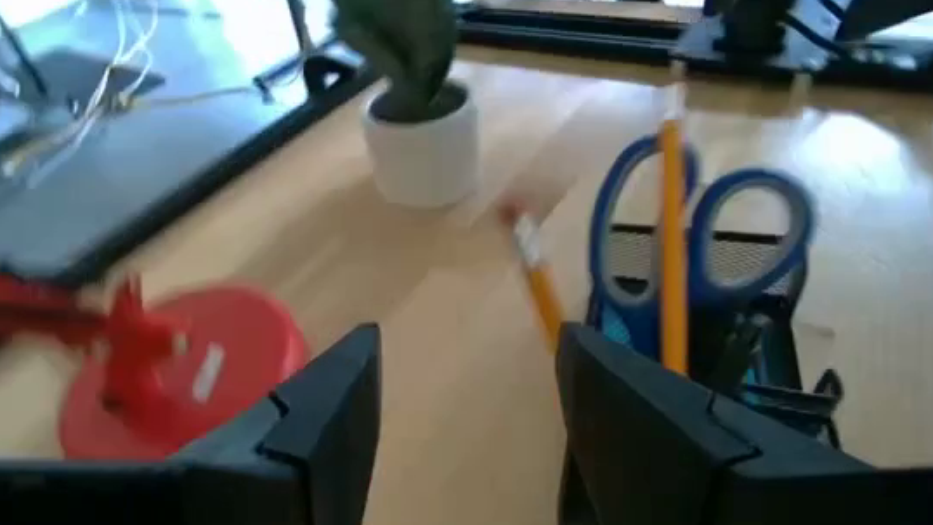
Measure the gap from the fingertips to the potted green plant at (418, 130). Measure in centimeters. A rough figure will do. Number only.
33
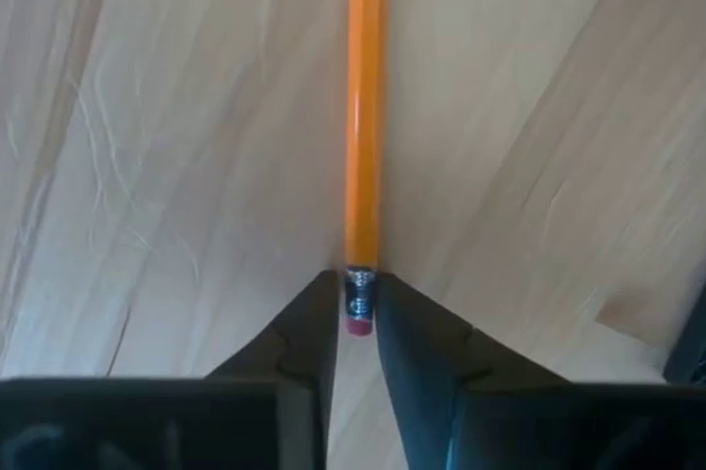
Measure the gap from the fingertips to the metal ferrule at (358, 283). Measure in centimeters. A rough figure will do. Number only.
2
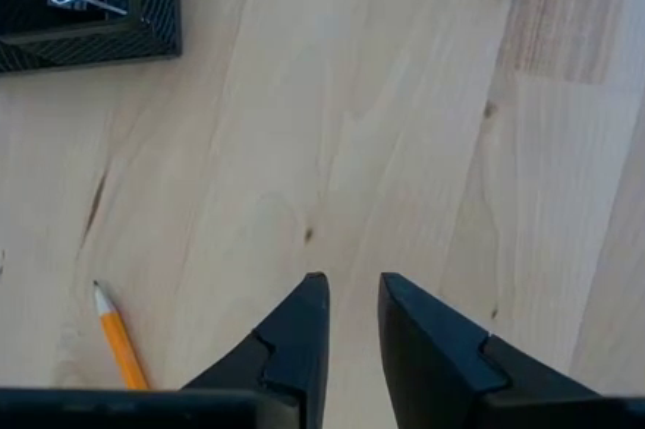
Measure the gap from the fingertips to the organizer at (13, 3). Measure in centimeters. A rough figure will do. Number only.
15
